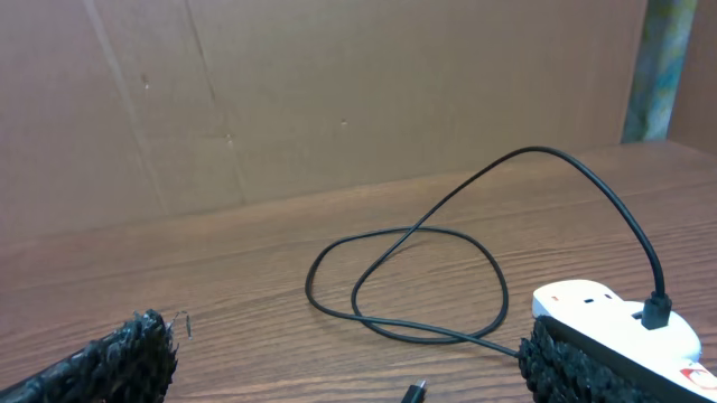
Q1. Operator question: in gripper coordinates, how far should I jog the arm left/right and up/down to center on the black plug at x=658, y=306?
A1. Right 4.9in, then down 1.2in.

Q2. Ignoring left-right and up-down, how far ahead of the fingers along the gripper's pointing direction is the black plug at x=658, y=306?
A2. About 1.8in.

